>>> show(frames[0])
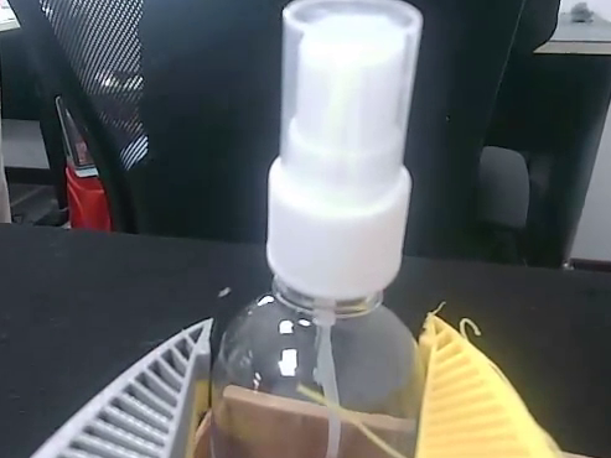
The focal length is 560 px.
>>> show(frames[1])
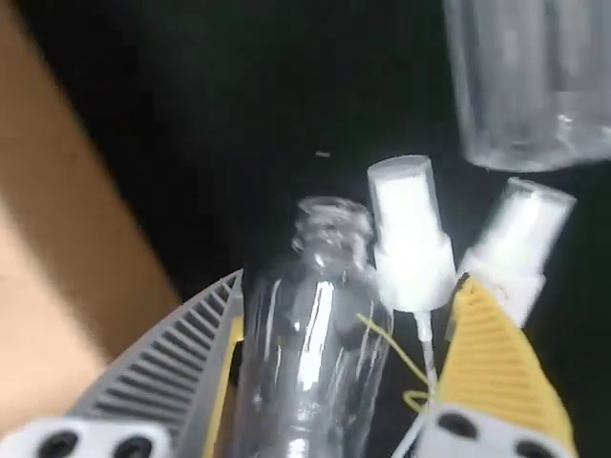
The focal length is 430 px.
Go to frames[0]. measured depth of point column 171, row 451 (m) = 0.090
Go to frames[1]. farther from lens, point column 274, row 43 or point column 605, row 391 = point column 605, row 391
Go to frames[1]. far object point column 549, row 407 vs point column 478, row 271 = point column 478, row 271
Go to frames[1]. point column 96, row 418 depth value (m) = 0.076
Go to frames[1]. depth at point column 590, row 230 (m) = 0.141
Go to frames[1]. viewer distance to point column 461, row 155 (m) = 0.135
